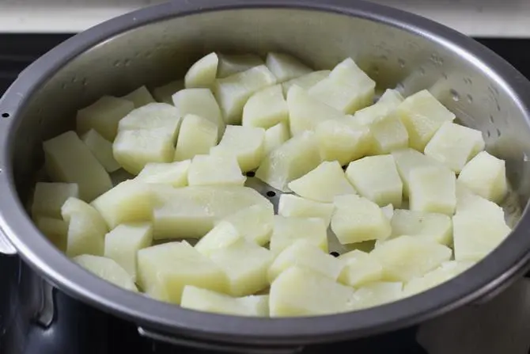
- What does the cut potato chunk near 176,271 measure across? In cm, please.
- It's about 2.9 centimeters across.
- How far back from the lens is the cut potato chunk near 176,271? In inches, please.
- It's about 22.7 inches away.
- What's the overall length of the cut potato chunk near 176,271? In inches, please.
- 1.7 inches.
